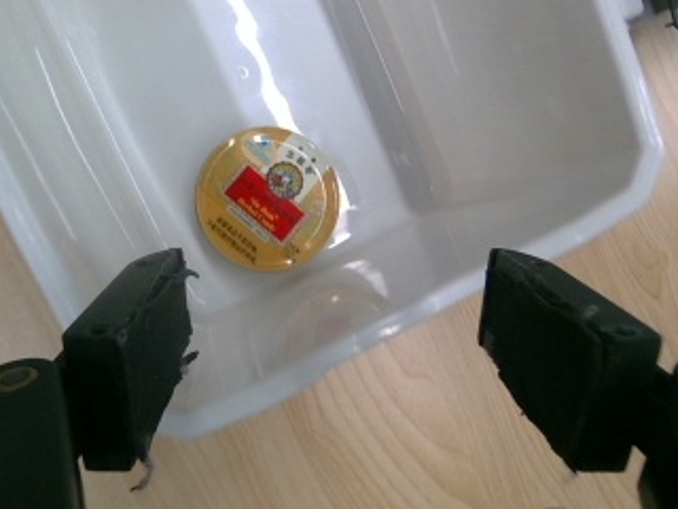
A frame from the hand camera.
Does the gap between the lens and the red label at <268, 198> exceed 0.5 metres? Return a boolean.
False

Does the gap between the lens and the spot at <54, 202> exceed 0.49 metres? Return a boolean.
False

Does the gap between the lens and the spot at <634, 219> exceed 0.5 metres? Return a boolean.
False

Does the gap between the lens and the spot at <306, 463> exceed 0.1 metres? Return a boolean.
True

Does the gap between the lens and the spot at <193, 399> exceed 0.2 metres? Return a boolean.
False

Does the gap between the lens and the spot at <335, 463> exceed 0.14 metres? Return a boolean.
True

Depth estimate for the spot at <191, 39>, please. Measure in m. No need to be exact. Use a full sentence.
The z-distance from the camera to the spot at <191, 39> is 0.23 metres.

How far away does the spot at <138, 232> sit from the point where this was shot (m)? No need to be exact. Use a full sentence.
The spot at <138, 232> has a depth from the camera of 0.23 metres.

